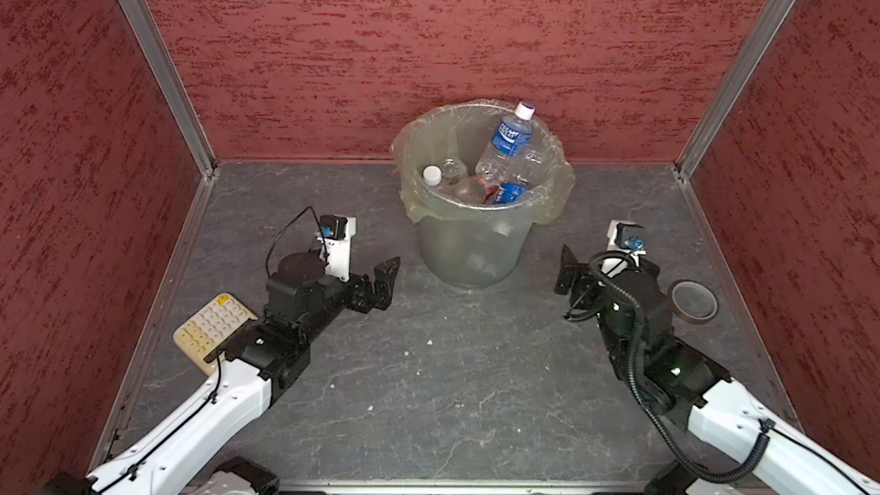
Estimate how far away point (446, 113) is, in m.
0.94
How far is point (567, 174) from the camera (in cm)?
84.3
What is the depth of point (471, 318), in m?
0.98
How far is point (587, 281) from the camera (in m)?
0.69
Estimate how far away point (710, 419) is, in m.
0.53
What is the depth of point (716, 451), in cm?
54.2
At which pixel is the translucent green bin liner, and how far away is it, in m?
(476, 157), 0.972 m
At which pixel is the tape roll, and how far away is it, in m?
(693, 301), 1.003 m
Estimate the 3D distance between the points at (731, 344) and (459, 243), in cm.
55.4
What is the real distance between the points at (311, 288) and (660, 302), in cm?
40.4
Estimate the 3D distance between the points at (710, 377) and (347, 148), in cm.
92.3
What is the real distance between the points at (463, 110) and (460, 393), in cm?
51.5
